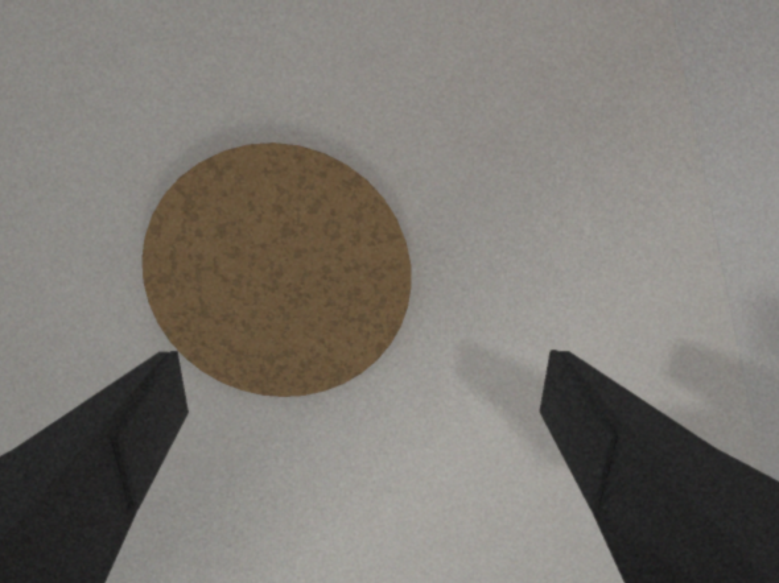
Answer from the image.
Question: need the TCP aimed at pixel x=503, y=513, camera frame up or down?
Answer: Down

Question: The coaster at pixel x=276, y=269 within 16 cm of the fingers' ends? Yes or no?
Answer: Yes

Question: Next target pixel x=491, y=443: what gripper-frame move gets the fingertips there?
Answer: 5.8 cm right, 9.2 cm down and 9.2 cm forward

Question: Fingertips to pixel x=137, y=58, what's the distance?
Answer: Roughly 13.4 cm

